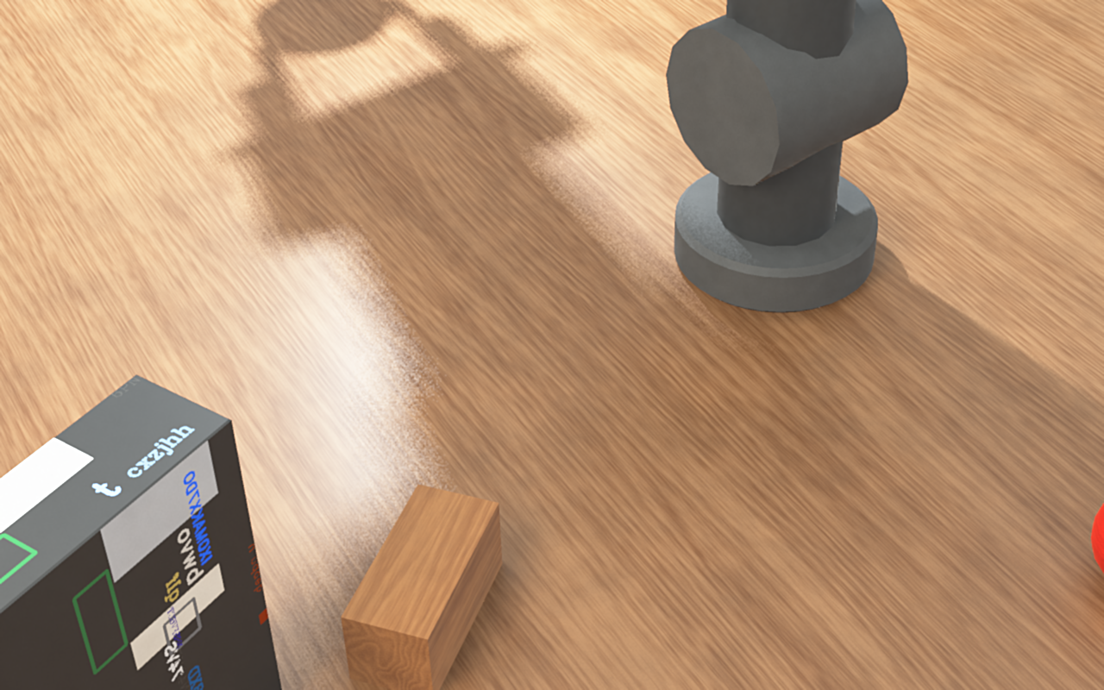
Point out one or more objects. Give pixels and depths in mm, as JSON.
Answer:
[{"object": "block", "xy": [423, 591], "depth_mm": 849}]

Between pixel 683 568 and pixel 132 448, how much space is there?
330 mm

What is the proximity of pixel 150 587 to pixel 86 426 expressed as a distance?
0.240 feet

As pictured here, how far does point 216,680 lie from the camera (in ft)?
2.581

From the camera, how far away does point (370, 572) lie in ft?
2.821

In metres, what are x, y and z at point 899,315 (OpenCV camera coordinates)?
(0.220, -0.019, 1.085)

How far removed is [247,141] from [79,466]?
23.12 inches

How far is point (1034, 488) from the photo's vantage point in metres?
0.962

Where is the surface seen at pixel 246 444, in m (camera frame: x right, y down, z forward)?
(-0.179, 0.058, 1.003)

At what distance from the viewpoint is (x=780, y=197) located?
1.062 meters

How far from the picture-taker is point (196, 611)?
754 mm

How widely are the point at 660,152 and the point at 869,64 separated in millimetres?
244

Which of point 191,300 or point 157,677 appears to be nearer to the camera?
point 157,677

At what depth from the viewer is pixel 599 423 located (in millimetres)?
1012

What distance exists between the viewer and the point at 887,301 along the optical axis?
1.096 meters

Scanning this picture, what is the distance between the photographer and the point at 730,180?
104.8 centimetres

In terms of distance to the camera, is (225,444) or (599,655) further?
(599,655)

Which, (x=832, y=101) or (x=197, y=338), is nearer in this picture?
(x=832, y=101)
